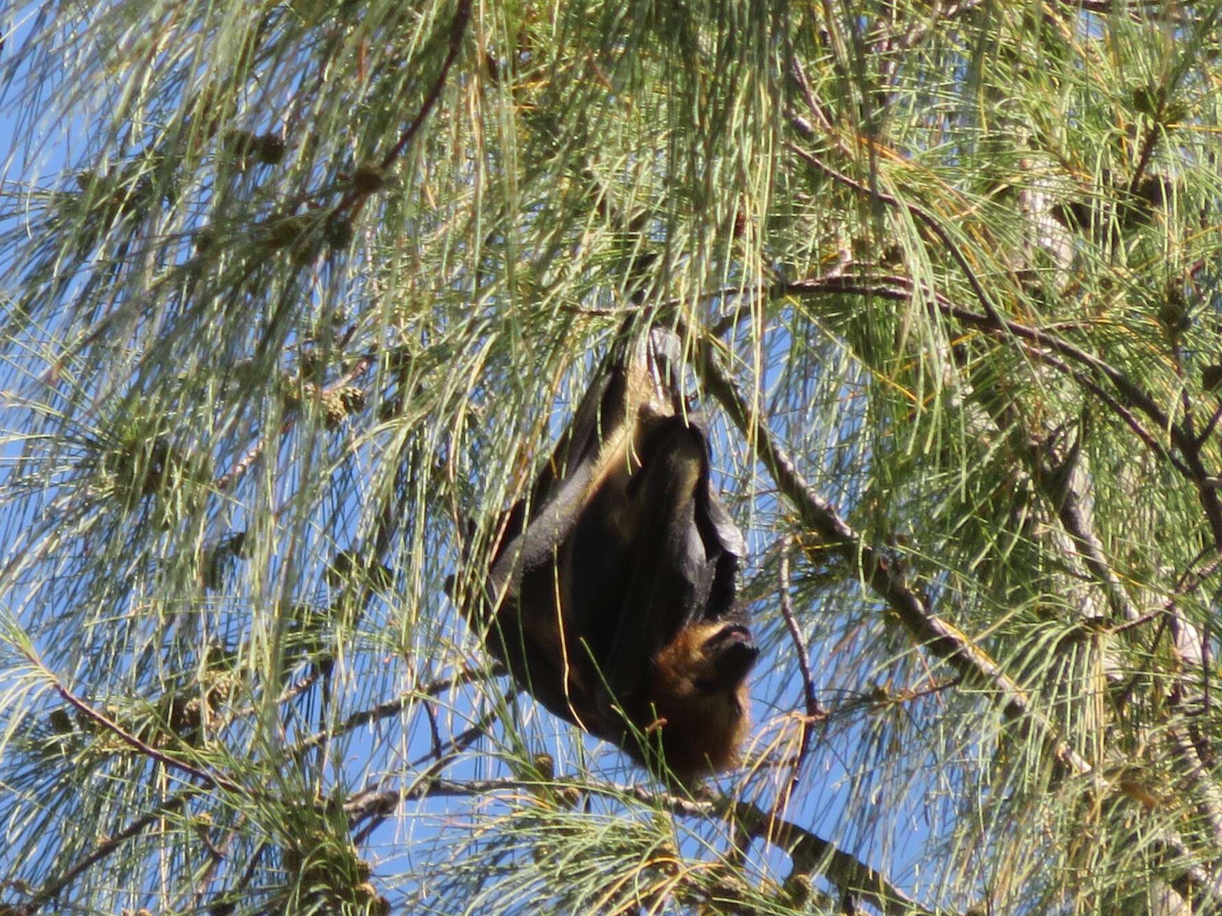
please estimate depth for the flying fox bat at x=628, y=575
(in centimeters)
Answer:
about 155.0 cm
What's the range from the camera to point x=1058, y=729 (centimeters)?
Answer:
about 140.2 cm
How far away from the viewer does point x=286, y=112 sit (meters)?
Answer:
about 1.176 m
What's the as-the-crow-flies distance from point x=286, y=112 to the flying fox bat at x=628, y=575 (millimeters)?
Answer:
about 464 mm
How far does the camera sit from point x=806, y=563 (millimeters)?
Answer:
about 1650 mm
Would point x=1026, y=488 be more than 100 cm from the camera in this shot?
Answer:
yes
